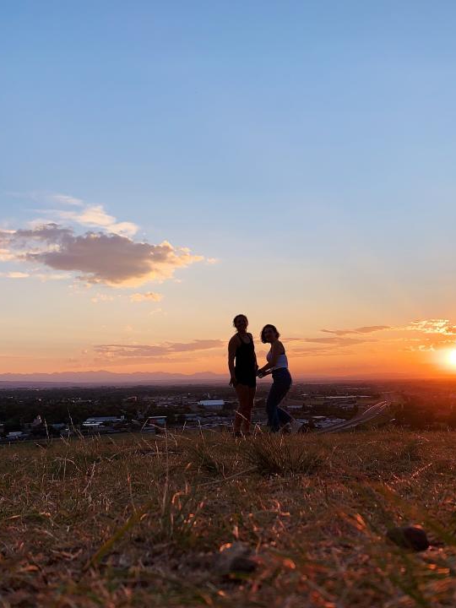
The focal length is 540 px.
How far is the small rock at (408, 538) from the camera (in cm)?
224.2
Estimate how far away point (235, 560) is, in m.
1.973
